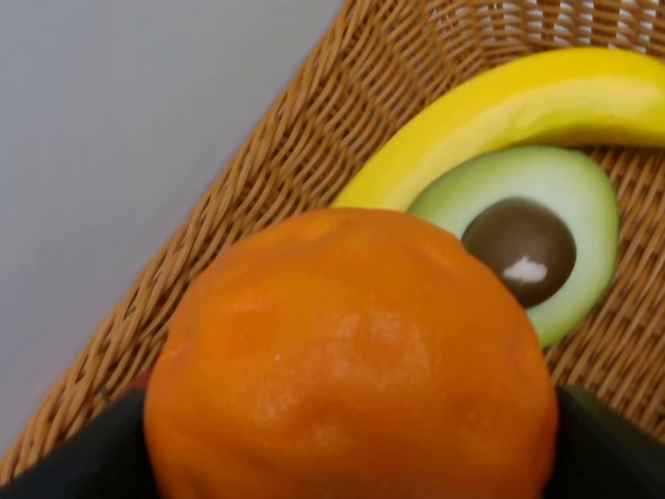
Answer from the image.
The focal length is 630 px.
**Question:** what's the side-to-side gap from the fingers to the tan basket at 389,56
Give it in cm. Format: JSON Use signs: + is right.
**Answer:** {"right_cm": 1.8}

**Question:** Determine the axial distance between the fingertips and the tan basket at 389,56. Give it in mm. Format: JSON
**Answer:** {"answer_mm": 173}

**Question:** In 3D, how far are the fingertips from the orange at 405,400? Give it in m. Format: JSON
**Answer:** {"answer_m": 0.039}

